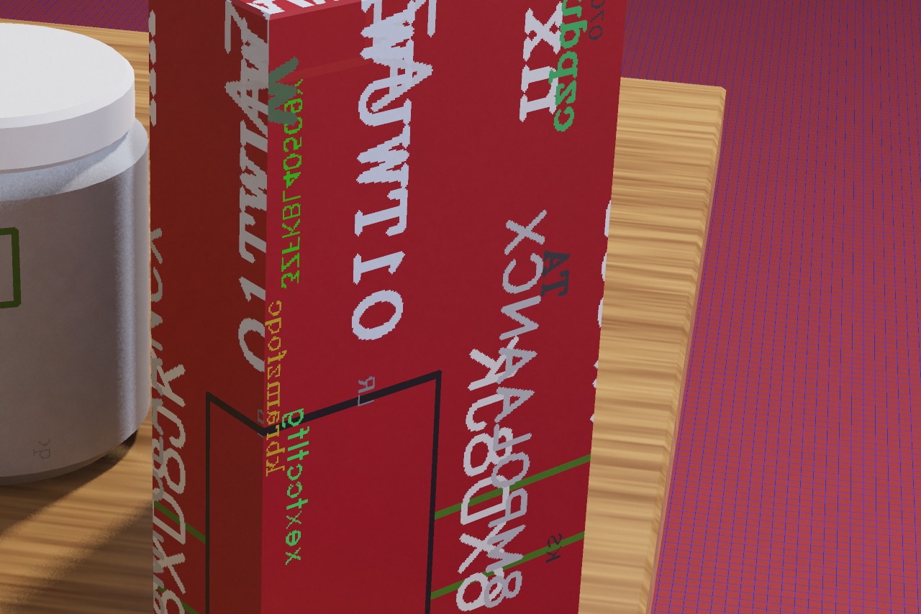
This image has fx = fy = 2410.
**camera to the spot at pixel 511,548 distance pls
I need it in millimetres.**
538 mm

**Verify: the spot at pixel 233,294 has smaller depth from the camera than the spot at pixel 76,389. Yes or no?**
Yes

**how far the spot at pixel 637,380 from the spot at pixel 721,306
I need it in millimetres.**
2159 mm

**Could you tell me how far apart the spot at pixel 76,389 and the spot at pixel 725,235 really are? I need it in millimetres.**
2464 mm

